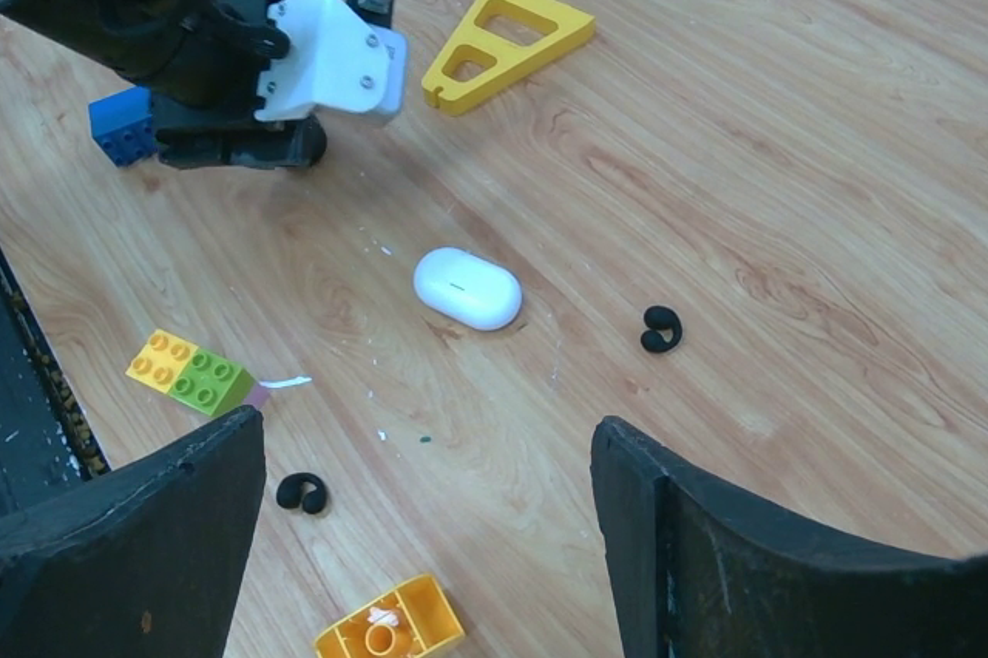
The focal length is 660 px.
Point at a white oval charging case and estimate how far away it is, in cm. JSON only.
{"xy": [466, 288], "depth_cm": 38.0}
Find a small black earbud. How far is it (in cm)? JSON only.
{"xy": [294, 496], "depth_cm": 35.3}
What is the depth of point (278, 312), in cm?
42.0
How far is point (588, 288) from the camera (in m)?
0.397
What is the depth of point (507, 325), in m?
0.392
